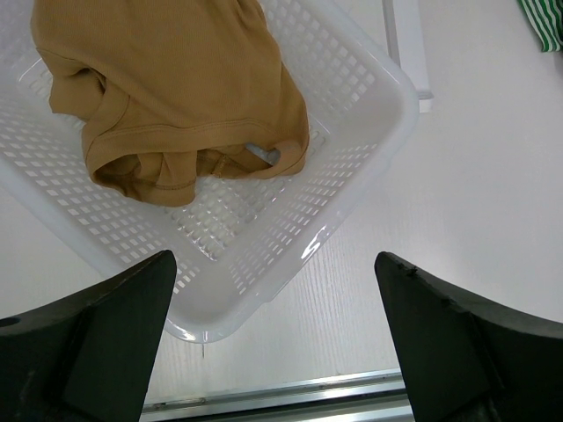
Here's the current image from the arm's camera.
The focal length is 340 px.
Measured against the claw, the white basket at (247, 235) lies left.
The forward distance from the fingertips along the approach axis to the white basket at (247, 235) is 12.4 centimeters.
